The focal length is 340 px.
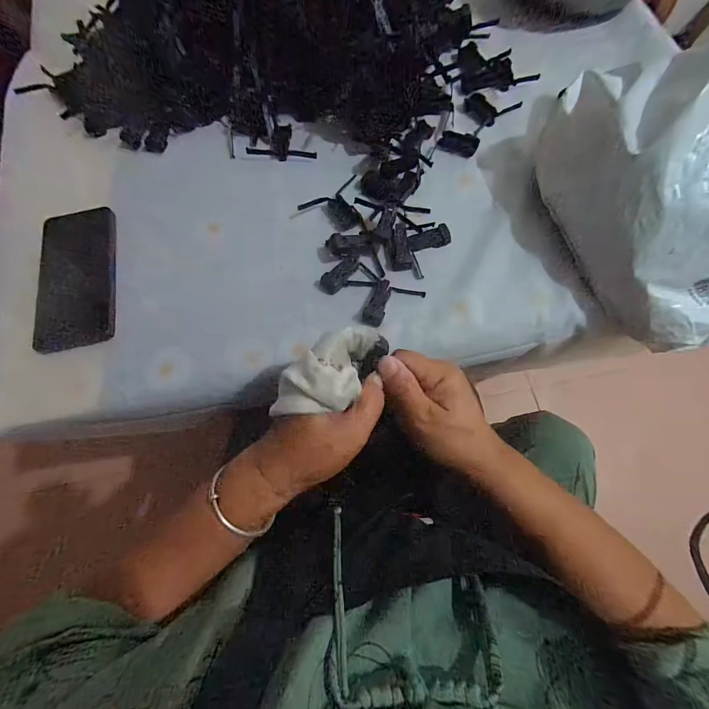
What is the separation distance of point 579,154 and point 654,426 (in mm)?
750

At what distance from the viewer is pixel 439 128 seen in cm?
42.6

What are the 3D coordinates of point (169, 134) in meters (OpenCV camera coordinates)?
(-0.235, -0.280, 0.435)

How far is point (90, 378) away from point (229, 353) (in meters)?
0.138

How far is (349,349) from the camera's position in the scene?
0.244m

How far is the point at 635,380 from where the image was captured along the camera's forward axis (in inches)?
31.85

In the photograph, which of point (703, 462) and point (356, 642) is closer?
point (356, 642)

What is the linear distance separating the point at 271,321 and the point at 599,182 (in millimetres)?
340

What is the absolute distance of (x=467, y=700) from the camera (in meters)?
0.167

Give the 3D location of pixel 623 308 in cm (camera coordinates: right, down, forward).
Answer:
(25.8, -4.4, 32.7)

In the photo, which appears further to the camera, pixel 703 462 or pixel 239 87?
pixel 703 462

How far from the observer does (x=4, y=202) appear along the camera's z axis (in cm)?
39.4

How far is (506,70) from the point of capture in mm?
452

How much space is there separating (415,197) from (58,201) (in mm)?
420

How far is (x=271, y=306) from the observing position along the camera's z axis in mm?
361

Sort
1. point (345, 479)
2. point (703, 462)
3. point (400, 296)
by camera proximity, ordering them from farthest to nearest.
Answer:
point (703, 462)
point (400, 296)
point (345, 479)

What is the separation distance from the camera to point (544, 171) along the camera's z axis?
0.368m

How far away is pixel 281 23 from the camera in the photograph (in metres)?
0.394

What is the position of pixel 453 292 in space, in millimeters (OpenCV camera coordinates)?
(105, -66, 360)

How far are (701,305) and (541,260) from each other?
0.455 ft

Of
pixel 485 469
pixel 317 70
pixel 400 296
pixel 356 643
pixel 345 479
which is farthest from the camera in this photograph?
pixel 317 70

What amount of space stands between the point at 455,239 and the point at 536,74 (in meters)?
0.277

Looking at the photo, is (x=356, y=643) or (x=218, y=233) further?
(x=218, y=233)
